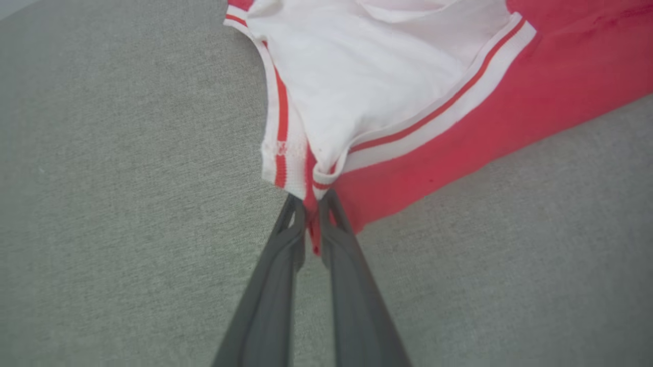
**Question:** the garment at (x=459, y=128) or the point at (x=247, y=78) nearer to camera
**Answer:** garment at (x=459, y=128)

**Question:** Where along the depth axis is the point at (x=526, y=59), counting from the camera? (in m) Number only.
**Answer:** 0.155

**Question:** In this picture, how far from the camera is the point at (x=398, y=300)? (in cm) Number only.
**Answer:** 13.5

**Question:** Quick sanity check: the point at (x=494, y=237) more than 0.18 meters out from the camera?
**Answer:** no

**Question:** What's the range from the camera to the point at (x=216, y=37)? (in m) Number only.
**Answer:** 0.194

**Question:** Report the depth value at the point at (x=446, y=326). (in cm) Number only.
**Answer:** 13.2

